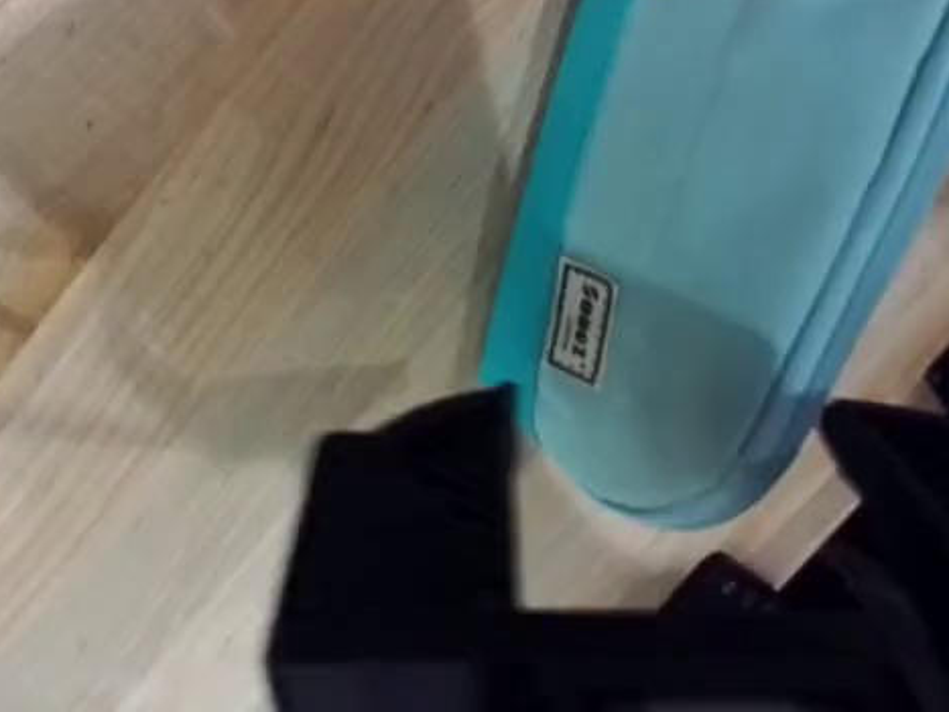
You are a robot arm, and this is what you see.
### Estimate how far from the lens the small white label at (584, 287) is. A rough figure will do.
Depth: 21 centimetres.

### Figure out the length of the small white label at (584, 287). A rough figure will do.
Around 3 centimetres long.

